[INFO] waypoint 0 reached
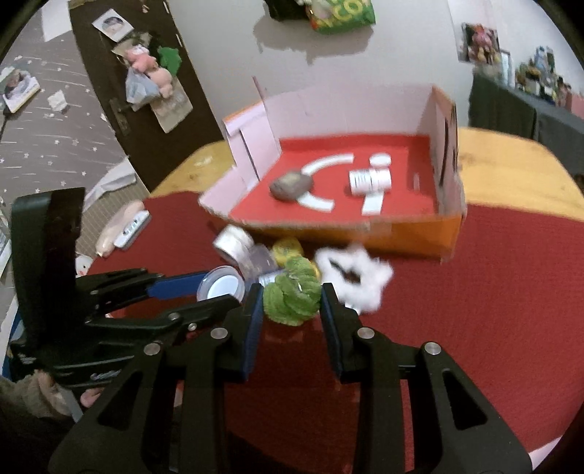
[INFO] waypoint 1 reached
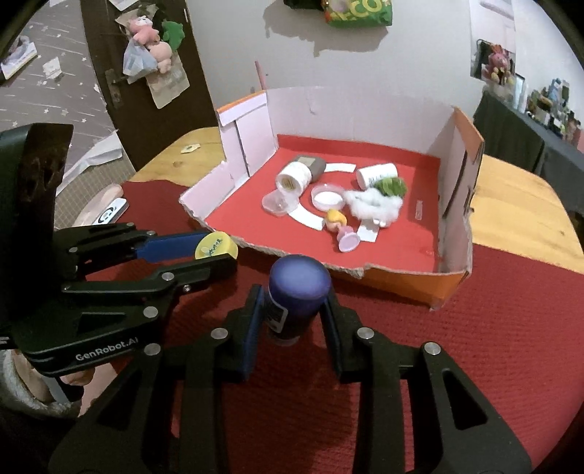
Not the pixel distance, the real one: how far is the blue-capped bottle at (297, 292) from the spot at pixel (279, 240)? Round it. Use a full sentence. The distance from the blue-capped bottle at (297, 292) to the spot at pixel (279, 240) is 13 cm.
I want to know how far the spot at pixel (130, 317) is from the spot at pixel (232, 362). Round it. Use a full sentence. The direct distance between the spot at pixel (130, 317) and the spot at pixel (232, 362) works out to 5 cm.
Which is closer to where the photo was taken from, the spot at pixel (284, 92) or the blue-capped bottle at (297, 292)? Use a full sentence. From the camera's viewpoint, the closer of the spot at pixel (284, 92) and the blue-capped bottle at (297, 292) is the blue-capped bottle at (297, 292).
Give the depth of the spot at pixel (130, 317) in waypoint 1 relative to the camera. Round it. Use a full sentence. The picture puts the spot at pixel (130, 317) in waypoint 1 at a depth of 7 cm.
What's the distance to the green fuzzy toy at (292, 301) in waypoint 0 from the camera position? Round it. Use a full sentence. The z-distance from the camera to the green fuzzy toy at (292, 301) in waypoint 0 is 11 cm.
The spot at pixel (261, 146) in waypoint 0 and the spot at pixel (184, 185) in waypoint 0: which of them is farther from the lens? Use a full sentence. Of the spot at pixel (261, 146) in waypoint 0 and the spot at pixel (184, 185) in waypoint 0, the one with the larger depth is the spot at pixel (184, 185) in waypoint 0.
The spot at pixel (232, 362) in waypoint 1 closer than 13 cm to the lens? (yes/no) Yes.
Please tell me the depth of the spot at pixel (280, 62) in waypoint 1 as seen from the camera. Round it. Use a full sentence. The range from the camera to the spot at pixel (280, 62) in waypoint 1 is 110 cm.
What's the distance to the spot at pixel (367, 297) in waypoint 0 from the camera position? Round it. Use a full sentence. Measured from the camera, the spot at pixel (367, 297) in waypoint 0 is 15 cm away.
